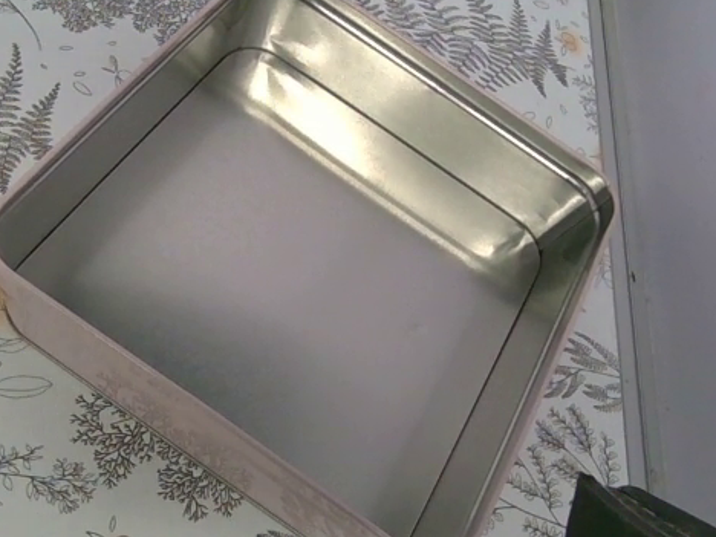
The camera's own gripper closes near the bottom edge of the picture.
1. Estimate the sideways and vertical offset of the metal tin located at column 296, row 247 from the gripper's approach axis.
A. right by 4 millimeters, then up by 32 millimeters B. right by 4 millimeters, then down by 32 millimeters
B
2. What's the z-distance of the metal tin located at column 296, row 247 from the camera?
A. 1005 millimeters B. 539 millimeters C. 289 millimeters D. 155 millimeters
C
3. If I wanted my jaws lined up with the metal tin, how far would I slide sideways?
Right by 4 millimeters
